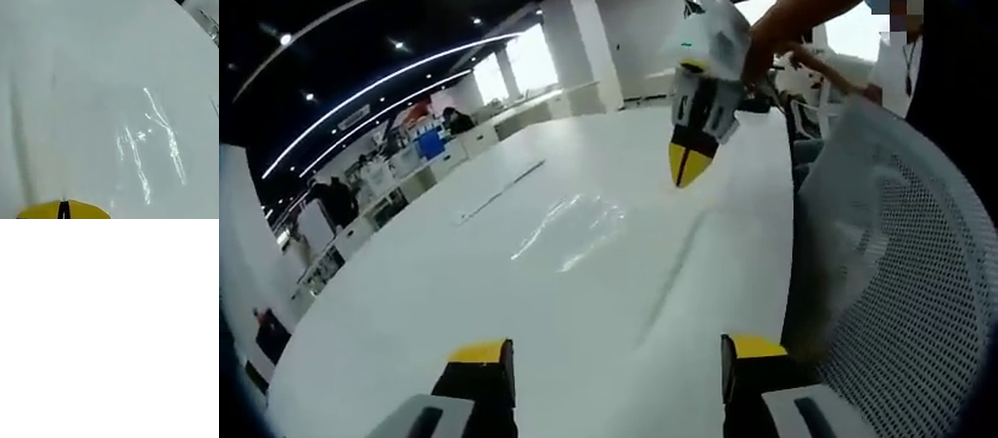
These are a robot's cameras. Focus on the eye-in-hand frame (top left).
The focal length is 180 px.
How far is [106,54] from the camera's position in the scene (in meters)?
0.311

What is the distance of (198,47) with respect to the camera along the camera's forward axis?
658mm

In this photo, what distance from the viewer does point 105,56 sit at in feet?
1.010

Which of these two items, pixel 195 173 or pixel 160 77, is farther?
pixel 160 77

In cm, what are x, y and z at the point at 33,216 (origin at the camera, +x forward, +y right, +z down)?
(7.9, -3.7, 5.8)

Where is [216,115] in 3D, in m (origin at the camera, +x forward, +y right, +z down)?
(0.421, 0.286, 0.013)

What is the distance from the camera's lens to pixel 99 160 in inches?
7.92

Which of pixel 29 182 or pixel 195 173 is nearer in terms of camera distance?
pixel 29 182

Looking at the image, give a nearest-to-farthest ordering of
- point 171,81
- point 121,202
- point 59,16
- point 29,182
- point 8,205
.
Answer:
point 8,205 → point 29,182 → point 121,202 → point 59,16 → point 171,81

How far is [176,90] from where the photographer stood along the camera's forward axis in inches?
14.31

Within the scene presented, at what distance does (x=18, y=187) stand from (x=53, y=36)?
236mm

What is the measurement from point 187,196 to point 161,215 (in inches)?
2.50

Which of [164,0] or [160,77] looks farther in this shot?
[164,0]

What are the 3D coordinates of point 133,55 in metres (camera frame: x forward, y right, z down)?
(0.353, 0.051, -0.106)

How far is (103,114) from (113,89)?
52mm

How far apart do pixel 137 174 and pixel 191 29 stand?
0.821 meters

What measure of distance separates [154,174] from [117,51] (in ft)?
0.734

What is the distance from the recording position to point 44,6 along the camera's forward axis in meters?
0.319

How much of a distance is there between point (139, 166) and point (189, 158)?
114 mm

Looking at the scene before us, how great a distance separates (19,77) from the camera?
204 mm

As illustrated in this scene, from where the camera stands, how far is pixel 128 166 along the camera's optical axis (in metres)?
0.216

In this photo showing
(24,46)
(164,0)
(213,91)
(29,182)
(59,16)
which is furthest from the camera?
(164,0)

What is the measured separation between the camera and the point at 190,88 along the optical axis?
1.333 feet
